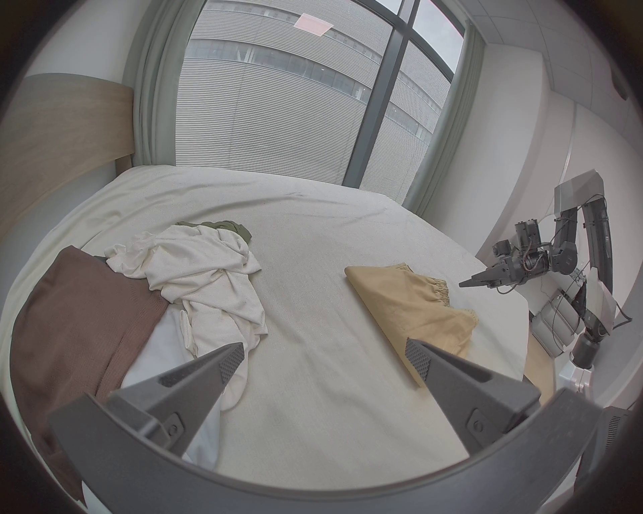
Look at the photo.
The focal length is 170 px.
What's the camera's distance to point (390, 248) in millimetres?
That's 550 mm.
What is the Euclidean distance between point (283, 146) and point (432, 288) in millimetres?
Around 1235 mm.
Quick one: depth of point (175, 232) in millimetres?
Somewhere near 281 mm.
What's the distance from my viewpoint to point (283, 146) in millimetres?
Depth: 1074 mm.
